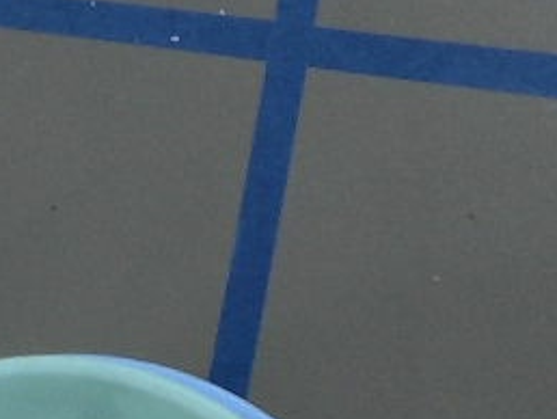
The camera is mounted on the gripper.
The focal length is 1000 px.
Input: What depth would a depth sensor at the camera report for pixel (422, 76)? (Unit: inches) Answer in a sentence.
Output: The distance between the lens and pixel (422, 76) is 9.2 inches.
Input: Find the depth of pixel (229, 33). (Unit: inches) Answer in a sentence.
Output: Seen from the camera, pixel (229, 33) lies at a depth of 9.6 inches.
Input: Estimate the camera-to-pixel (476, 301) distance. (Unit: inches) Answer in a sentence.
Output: The estimated depth of pixel (476, 301) from the camera is 8.8 inches.
